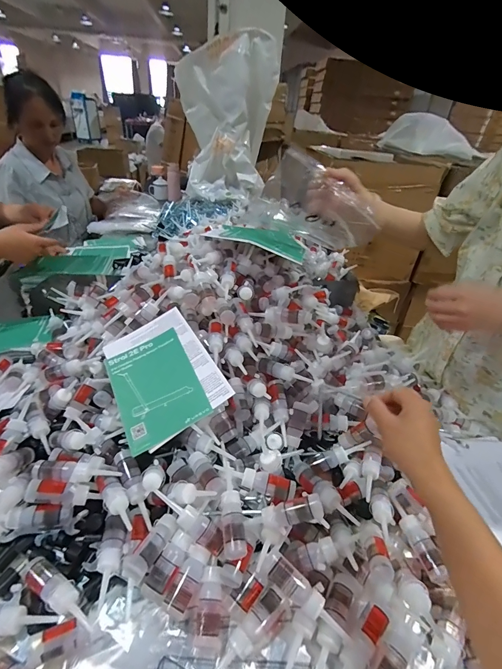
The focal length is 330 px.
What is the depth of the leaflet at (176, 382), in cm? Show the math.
Edges: (130, 451), (231, 385)
Real size ~ 18.9 cm
Size in the image = sqrt((231 - 130)**2 + (451 - 385)**2) = 121 px
Depth = focal length * real size / size in the image = 330 * 18.9 / 121 = 51.5 cm
